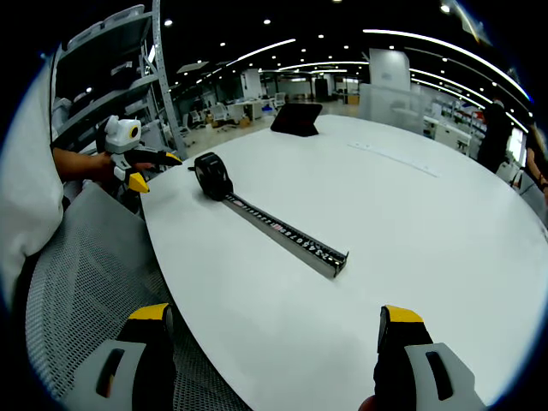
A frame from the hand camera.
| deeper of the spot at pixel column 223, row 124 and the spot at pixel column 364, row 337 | The spot at pixel column 223, row 124 |
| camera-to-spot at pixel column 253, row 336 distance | 14.6 centimetres |
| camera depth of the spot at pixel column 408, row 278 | 16.6 centimetres |
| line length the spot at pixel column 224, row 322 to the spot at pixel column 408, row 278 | 21.4 centimetres |
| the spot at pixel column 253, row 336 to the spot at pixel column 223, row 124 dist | 525.4 centimetres |
